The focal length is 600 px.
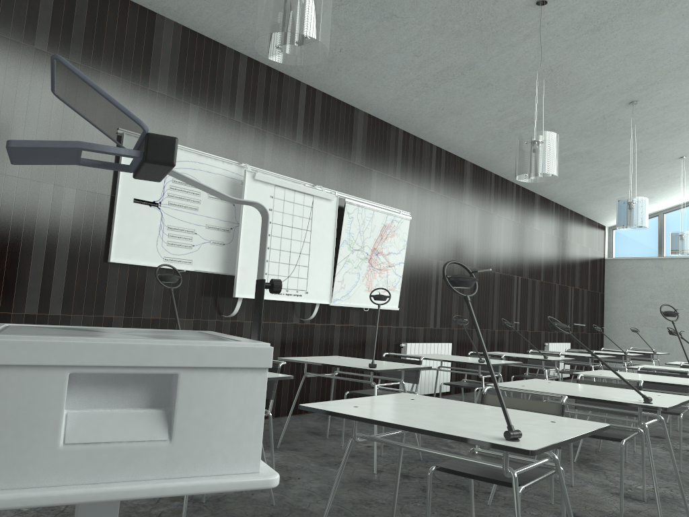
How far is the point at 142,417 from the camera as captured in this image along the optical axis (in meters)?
1.12

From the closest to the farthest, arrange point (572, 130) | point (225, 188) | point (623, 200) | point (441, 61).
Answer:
point (225, 188), point (441, 61), point (623, 200), point (572, 130)

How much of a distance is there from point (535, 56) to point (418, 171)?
6.35ft

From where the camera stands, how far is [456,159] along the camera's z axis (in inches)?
323

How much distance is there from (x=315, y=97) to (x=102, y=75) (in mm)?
2301

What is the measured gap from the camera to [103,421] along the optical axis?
109cm

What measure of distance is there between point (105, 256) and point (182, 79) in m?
1.60

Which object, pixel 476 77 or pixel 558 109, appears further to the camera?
pixel 558 109

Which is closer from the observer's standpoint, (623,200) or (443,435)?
(443,435)

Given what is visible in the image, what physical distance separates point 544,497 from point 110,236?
336 cm

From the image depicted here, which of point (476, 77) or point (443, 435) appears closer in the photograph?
point (443, 435)

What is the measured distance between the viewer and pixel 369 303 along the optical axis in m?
6.53

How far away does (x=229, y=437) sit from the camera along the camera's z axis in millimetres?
1171

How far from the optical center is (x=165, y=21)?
478 cm

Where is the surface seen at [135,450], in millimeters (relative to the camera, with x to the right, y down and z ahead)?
(-384, 353, 1095)

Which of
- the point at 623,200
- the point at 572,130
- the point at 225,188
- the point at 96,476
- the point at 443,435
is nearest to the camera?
the point at 96,476

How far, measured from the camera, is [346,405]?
225 cm

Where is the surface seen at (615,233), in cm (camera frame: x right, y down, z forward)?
(603, -56, 1329)

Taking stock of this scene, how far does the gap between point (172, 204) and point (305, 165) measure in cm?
165

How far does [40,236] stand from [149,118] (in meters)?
1.25

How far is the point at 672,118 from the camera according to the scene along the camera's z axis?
8.22m

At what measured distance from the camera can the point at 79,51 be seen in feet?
13.8

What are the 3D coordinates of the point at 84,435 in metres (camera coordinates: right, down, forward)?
(-0.46, 0.32, 1.06)
